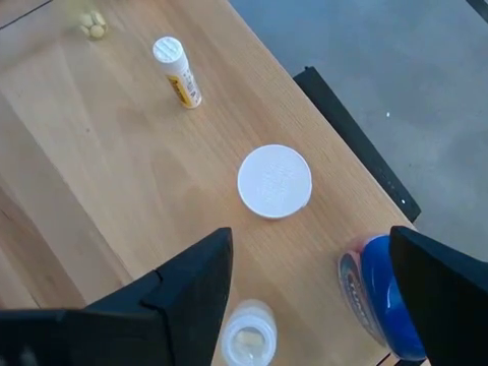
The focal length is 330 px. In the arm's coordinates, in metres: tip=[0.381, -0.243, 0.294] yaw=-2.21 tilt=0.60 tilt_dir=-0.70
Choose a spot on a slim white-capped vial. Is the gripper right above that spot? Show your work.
Slim white-capped vial: pixel (169, 52)
Where the gripper would land: (289, 254)
Error right in the picture ≈ -0.080 m
Error up in the picture ≈ 0.119 m
Picture right, in the arm's axes = (cos(yaw), sin(yaw)) = (cos(-2.21), sin(-2.21)) = (-0.597, -0.803)
Picture up, in the arm's axes = (-sin(yaw), cos(yaw)) = (0.803, -0.597)
Move = error right * picture right + error up * picture up = -0.080 * (-0.597, -0.803) + 0.119 * (0.803, -0.597) = (0.143, -0.007) m
Goal = tip + move = (0.381, -0.243) + (0.143, -0.007) = (0.524, -0.250) m
Length of the move = sqrt(0.143^2 + (-0.007)^2) = 0.143 m
Lined up (within 0.02 m)? 0.143 >= 0.02, so no
